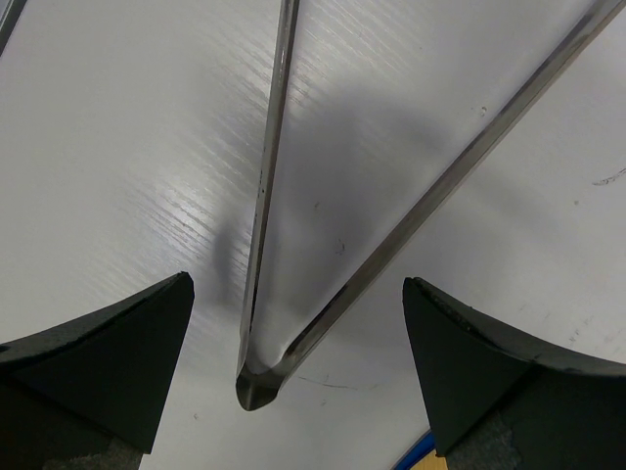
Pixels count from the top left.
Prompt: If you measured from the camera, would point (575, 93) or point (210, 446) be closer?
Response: Should be point (575, 93).

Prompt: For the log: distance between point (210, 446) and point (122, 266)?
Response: Around 4.2 in.

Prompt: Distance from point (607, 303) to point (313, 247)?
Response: Somewhere around 5.5 in.

